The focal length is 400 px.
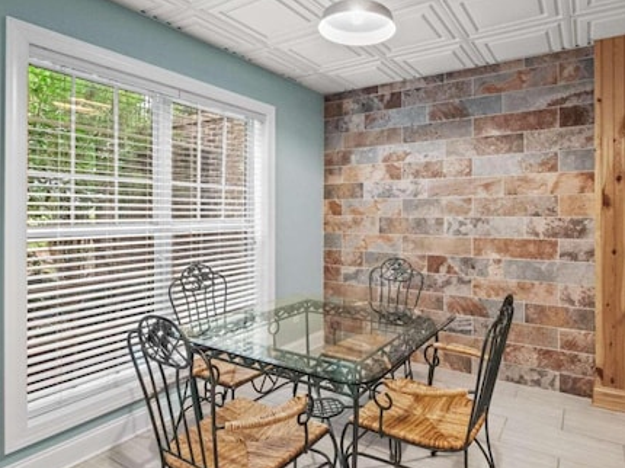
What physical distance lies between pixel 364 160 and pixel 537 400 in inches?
102

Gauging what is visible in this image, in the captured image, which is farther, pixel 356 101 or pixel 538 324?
pixel 356 101

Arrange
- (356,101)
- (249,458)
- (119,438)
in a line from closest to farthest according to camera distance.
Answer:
1. (249,458)
2. (119,438)
3. (356,101)

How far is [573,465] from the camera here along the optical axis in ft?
7.22

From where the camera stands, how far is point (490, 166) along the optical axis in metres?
3.32

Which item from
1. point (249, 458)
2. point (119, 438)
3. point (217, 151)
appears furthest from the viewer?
point (217, 151)

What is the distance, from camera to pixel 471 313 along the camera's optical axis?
3.49m

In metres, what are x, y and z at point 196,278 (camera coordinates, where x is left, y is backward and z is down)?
(0.82, -3.08, 0.31)

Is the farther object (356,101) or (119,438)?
(356,101)

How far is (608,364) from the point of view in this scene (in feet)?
9.14

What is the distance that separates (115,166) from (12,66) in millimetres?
727

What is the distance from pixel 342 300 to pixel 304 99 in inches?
86.1

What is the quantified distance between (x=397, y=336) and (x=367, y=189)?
85.9 inches

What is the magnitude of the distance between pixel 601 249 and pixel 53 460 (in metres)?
3.69

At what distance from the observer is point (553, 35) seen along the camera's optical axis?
2.65 m

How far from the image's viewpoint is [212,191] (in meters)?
3.33

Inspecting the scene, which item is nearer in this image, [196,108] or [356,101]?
[196,108]

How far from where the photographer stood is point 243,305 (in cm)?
360

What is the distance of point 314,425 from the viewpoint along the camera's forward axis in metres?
1.85

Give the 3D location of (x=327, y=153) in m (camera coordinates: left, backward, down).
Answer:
(-0.19, -4.37, -0.90)

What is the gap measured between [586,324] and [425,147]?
200 cm

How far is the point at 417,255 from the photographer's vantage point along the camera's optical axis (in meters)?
3.78

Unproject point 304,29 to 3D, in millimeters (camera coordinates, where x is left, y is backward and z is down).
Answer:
(43, -2748, -1445)
